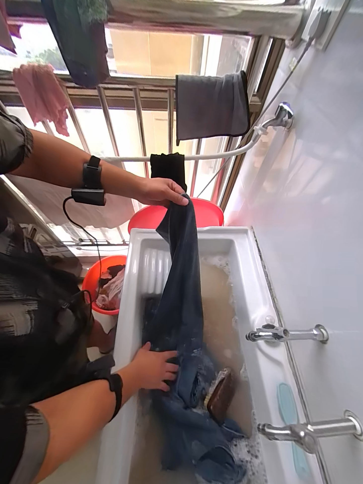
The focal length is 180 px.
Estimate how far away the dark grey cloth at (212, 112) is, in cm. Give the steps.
Opposite edges: (175, 108), (249, 108)
Real size ≈ 28.0 cm
Size in the image = 249 − 175 = 74 px
Depth = focal length × real size ÷ size in the image = 180 × 28.0 ÷ 74 = 68.1 cm
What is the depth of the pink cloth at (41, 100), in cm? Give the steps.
Opposite edges: (30, 63), (66, 137)
Real size ≈ 26.4 cm
Size in the image = √((66 − 30)² + (137 − 63)²) = 82 px
Depth = focal length × real size ÷ size in the image = 180 × 26.4 ÷ 82 = 58.0 cm
